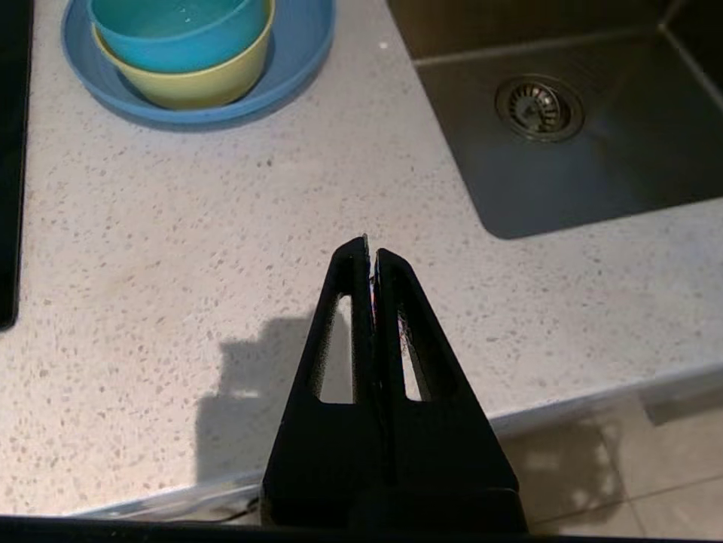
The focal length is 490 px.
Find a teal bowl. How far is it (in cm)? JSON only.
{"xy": [172, 44], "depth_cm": 28.9}
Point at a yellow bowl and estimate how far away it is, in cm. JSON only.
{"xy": [202, 89], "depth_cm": 31.9}
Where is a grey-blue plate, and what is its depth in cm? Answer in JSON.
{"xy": [303, 31], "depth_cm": 37.4}
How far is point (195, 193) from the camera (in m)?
0.322
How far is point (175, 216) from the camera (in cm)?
31.4
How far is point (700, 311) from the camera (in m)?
0.289
